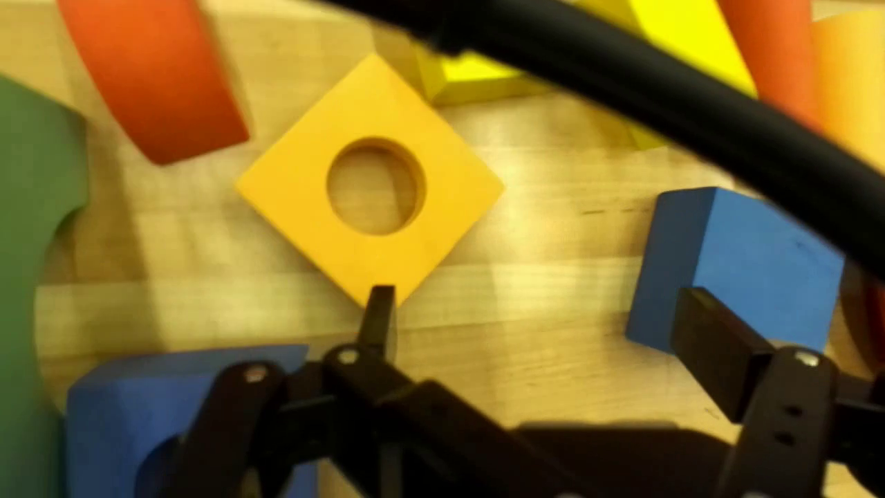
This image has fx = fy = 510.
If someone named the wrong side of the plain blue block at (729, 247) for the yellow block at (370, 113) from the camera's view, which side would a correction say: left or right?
left

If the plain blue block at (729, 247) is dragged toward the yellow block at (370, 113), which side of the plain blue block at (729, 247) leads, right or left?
left

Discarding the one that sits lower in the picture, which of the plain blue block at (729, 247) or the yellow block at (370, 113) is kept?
the yellow block

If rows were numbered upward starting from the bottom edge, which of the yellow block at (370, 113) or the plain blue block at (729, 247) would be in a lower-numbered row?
the plain blue block

